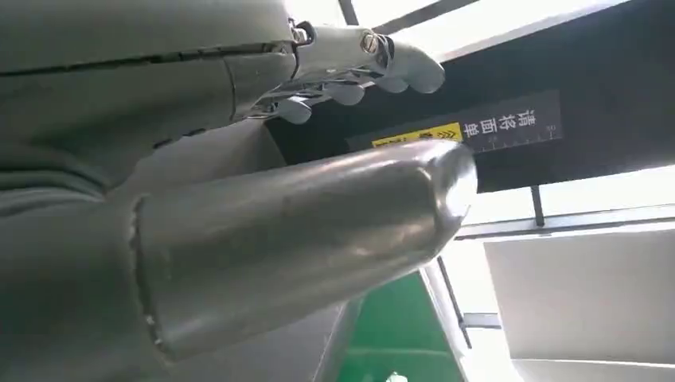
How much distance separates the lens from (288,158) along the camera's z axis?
0.353m

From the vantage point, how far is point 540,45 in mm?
229
